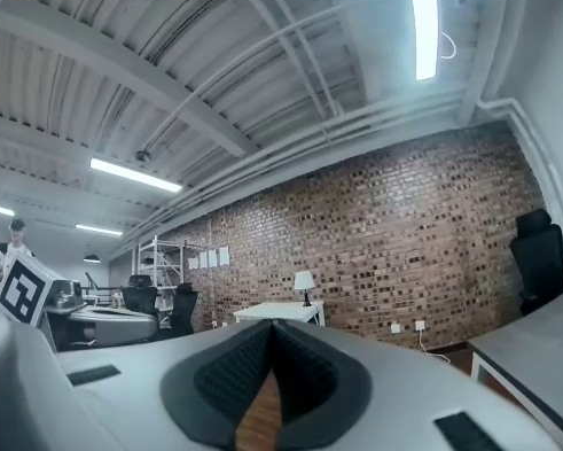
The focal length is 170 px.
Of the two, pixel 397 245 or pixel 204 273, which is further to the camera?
pixel 204 273

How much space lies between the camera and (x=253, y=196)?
2495 millimetres

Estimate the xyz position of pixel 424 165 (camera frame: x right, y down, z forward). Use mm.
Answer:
(1520, -639, 1494)

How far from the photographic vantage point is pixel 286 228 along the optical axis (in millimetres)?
2153

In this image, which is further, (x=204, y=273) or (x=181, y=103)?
(x=204, y=273)

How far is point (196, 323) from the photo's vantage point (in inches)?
104.93

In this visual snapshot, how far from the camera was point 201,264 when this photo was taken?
2.816m

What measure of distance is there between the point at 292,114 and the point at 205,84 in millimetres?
1112

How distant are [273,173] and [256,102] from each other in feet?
3.167

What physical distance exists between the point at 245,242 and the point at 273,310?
107.8 cm

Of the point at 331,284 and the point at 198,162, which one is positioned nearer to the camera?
the point at 331,284

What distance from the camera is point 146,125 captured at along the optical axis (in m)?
1.544

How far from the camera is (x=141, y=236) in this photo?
169.92 inches

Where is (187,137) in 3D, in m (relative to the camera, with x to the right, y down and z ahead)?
(-1.183, -1.129, 1.896)

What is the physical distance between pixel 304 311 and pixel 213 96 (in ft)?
7.459

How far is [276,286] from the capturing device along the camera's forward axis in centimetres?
207.1

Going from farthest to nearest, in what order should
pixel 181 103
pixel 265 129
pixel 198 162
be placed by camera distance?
pixel 198 162 → pixel 265 129 → pixel 181 103

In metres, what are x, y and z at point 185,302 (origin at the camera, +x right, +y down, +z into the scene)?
(-1.332, 1.064, 2.081)

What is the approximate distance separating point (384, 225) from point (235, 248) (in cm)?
196.9

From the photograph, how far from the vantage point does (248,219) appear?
8.104ft

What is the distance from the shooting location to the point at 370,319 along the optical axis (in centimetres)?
150.3

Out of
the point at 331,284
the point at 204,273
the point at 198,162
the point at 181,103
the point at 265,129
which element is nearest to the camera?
the point at 181,103

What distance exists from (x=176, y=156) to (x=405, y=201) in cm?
296.5
